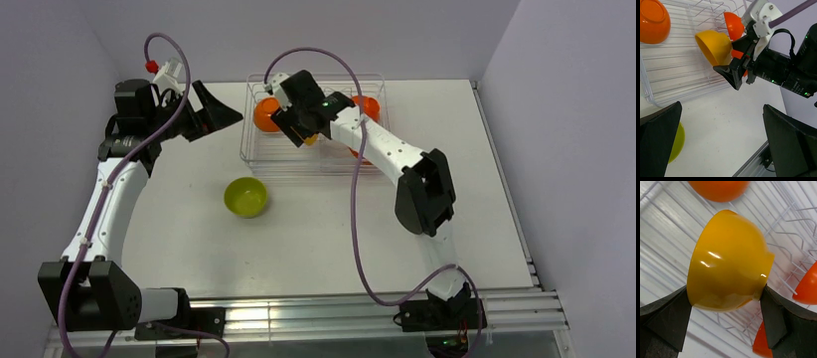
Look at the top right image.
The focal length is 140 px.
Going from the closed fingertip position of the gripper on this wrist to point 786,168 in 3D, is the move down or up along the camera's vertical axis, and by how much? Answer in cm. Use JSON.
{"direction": "down", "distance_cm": 3.1}

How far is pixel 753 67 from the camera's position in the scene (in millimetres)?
246

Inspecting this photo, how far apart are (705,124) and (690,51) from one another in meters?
0.236

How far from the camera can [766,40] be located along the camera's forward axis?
8.09 inches

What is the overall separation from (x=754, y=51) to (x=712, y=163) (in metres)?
0.383

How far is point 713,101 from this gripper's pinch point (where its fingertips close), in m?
0.348

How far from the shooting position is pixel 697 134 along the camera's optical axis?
1.417 feet

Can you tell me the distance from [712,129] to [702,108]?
7.7 centimetres

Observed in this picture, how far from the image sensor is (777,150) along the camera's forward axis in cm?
10.5

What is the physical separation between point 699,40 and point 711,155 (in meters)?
0.345

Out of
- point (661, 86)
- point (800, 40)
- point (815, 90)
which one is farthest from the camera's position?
point (800, 40)

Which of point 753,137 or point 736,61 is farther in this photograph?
point 753,137

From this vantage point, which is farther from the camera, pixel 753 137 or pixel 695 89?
pixel 753 137

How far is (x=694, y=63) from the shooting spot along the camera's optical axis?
0.464 meters

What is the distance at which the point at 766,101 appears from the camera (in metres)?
0.728

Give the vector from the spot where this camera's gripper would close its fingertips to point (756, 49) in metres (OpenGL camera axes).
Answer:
(0.050, 0.079, -0.077)

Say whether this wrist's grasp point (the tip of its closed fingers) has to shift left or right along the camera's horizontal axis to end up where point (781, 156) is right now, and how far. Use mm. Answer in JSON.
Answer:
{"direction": "right", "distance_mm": 43}

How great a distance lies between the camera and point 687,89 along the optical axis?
16.98 inches

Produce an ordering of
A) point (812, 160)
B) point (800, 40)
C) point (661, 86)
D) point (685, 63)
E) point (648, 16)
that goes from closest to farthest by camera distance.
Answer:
point (812, 160) < point (648, 16) < point (661, 86) < point (685, 63) < point (800, 40)

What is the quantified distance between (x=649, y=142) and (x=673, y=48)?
380 mm

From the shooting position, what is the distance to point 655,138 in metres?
0.098

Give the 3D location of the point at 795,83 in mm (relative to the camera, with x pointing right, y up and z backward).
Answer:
(113, 8, -243)

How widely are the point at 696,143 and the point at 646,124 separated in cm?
36.8

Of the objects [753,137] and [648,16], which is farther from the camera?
[753,137]

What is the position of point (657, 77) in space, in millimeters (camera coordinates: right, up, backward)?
(-186, 29, -376)

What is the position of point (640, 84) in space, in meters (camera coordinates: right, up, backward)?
(-0.213, 0.009, -0.346)

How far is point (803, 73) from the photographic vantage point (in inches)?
9.19
